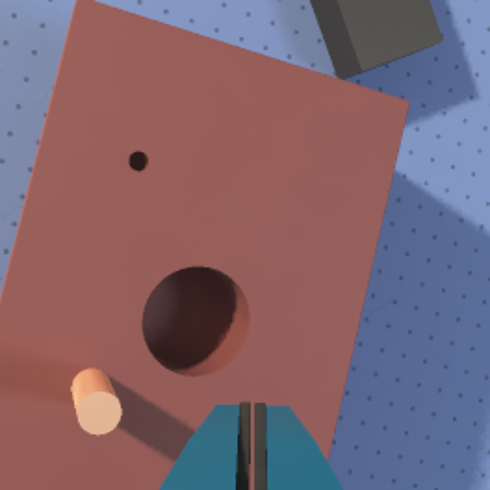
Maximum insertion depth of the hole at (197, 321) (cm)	2 cm
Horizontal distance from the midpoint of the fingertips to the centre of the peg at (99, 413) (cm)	3 cm
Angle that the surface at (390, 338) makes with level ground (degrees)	0°
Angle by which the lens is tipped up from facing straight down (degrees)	16°
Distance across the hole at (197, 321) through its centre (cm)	3 cm
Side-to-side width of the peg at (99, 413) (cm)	1 cm
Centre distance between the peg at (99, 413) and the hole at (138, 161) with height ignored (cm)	7 cm
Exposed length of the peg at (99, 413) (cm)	3 cm
